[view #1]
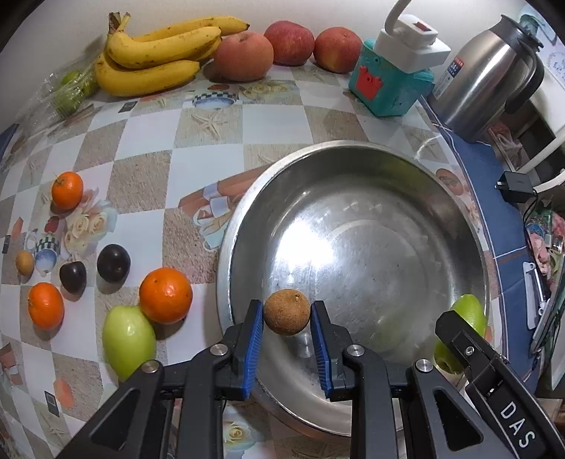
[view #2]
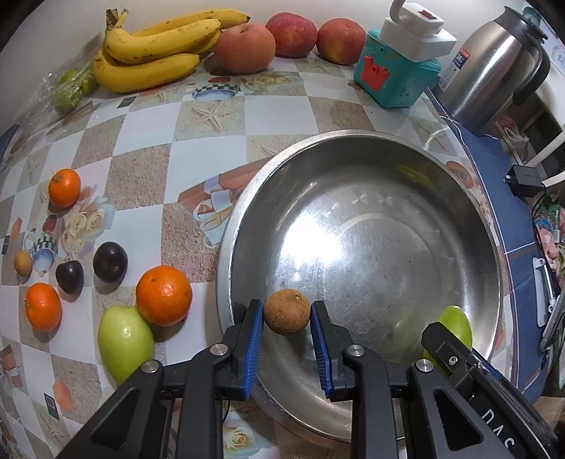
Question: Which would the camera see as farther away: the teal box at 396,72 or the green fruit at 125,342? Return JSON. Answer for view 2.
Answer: {"result": "teal box"}

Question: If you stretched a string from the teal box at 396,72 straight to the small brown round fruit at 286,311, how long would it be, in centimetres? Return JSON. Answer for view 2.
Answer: {"result_cm": 25.9}

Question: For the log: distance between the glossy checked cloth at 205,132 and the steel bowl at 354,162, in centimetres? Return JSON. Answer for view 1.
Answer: {"result_cm": 14.1}

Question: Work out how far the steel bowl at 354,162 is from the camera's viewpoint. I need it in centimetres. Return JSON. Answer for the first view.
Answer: {"result_cm": 18.4}

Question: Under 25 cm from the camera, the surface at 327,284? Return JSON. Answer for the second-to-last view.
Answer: {"result": true}

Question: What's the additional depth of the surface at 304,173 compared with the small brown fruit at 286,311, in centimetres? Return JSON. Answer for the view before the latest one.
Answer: {"result_cm": 5.8}

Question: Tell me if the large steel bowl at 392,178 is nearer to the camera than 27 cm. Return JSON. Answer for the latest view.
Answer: {"result": true}

